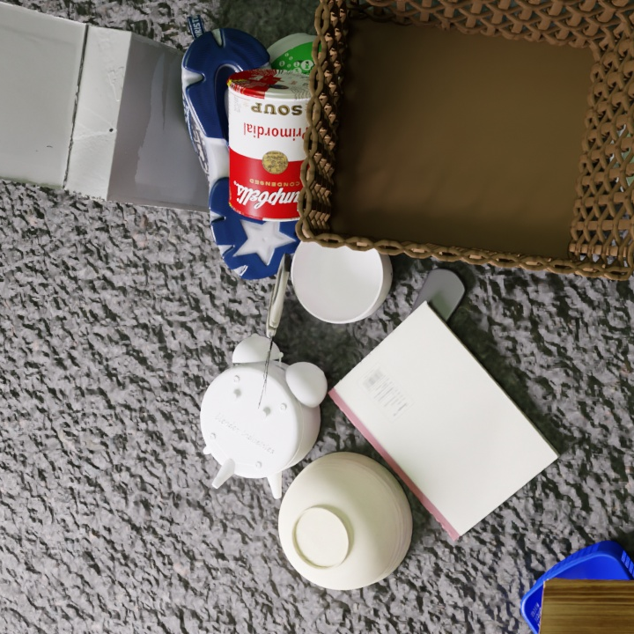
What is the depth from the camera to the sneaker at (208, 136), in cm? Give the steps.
Edges: (218, 28), (258, 279)
True size across the view ≈ 26.7 cm
Size in the image = √((258 − 218)² + (279 − 28)²) = 254 px
Focal length ≈ 810 px
Distance from the camera = focal length × true size / size in the image = 810 × 26.7 / 254 = 85.1 cm
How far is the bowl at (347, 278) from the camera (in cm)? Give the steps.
Edges: (291, 281), (391, 281)
True size across the view ≈ 10.6 cm
Size in the image = 391 − 291 = 100 px
Distance from the camera = focal length × true size / size in the image = 810 × 10.6 / 100 = 85.9 cm
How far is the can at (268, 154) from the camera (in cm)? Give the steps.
Edges: (268, 68), (268, 220)
True size across the view ≈ 14.0 cm
Size in the image = 220 − 68 = 152 px
Distance from the camera = focal length × true size / size in the image = 810 × 14.0 / 152 = 74.6 cm
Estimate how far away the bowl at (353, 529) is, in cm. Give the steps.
Edges: (345, 451), (345, 590)
True size across the view ≈ 14.9 cm
Size in the image = 590 − 451 = 139 px
Distance from the camera = focal length × true size / size in the image = 810 × 14.9 / 139 = 86.8 cm
